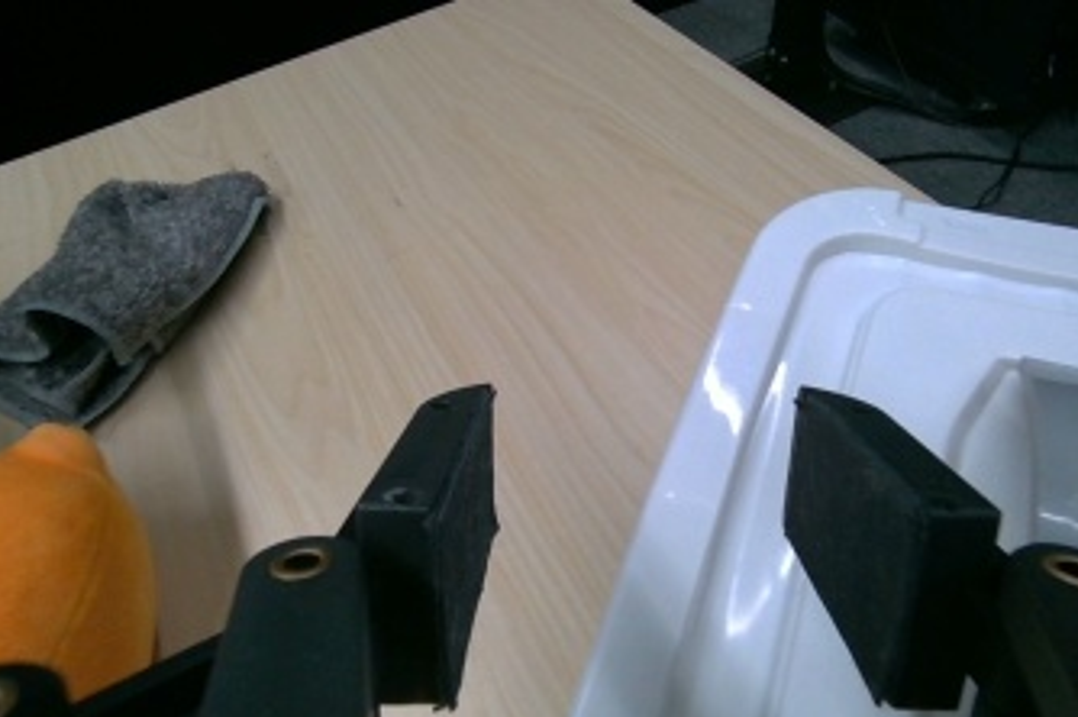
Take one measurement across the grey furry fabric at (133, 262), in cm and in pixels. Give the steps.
Real size: about 16.9 cm
Edges: (5, 409), (207, 179)
Size in the image = sqrt((207 - 5)^2 + (409 - 179)^2) = 306 px
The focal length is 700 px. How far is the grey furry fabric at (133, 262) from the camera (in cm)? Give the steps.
Distance from the camera = focal length * real size / size in the image = 700 * 16.9 / 306 = 38.7 cm
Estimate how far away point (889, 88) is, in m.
1.534
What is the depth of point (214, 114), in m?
0.524
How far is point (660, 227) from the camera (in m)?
0.408
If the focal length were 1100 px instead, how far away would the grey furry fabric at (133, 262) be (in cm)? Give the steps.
Distance from the camera = focal length * real size / size in the image = 1100 * 16.9 / 306 = 60.8 cm
